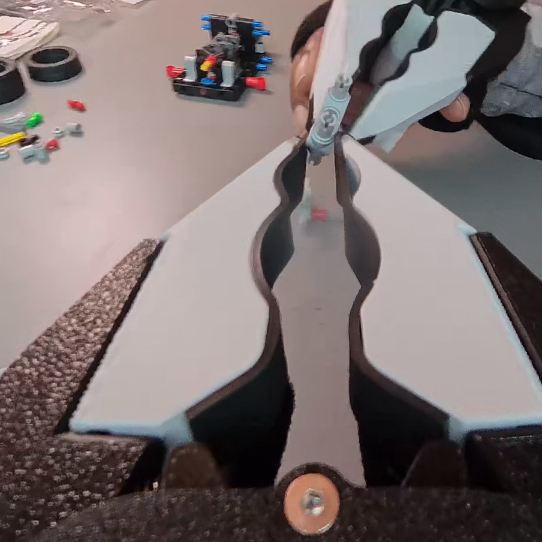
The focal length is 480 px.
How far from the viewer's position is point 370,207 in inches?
3.99

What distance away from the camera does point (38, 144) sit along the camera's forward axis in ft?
1.114

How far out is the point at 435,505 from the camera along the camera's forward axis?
54 millimetres

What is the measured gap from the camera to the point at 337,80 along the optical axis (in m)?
0.147

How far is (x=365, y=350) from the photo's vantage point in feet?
0.246

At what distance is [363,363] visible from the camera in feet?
0.247

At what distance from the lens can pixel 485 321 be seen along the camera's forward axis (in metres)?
0.076

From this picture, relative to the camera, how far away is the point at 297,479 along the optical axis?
0.059 meters

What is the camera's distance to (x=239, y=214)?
10.2 centimetres
